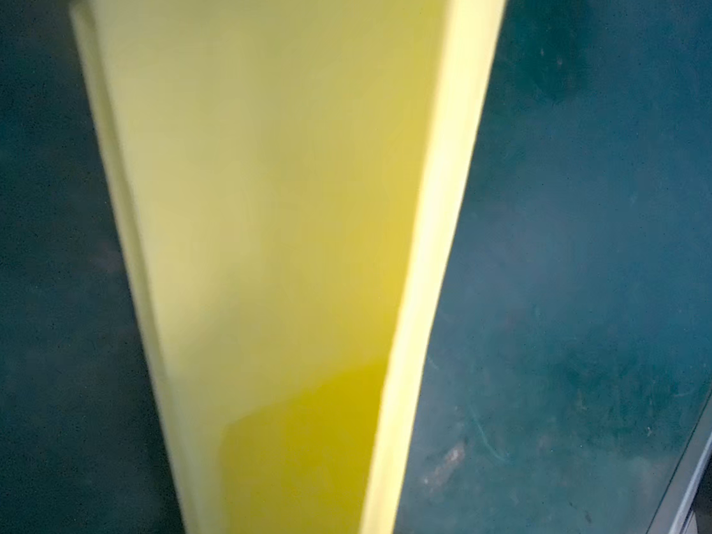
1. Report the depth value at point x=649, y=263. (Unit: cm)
approximately 15.1 centimeters
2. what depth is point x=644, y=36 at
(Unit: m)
approximately 0.140 meters
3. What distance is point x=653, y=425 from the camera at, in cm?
approximately 16.7 centimeters
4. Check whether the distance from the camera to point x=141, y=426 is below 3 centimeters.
no
